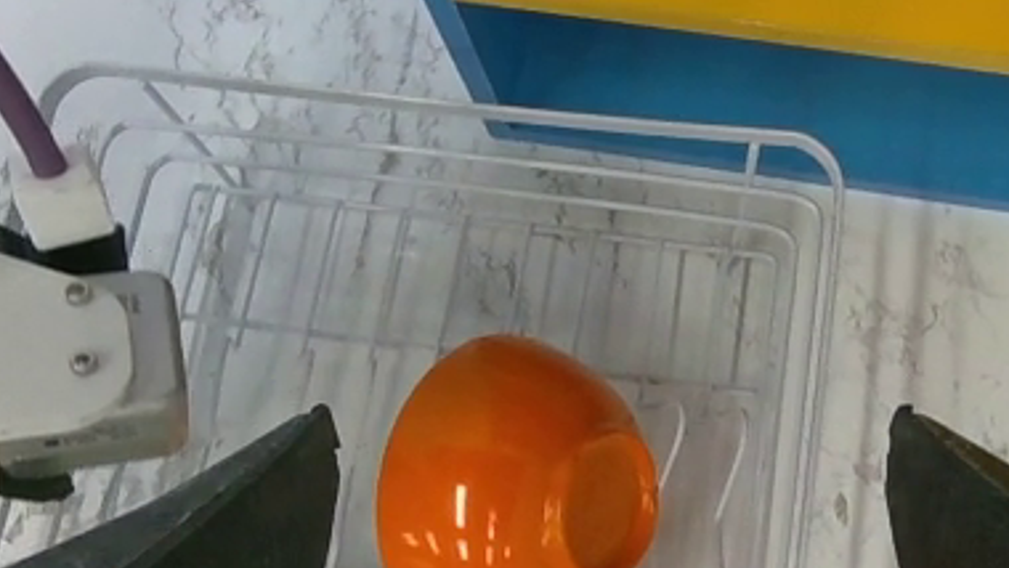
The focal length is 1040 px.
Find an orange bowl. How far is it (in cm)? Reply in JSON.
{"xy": [516, 473], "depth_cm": 34.0}
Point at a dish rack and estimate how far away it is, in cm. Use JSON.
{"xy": [341, 234], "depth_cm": 49.7}
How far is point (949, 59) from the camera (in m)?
0.350
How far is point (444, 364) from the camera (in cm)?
36.5
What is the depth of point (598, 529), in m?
0.356
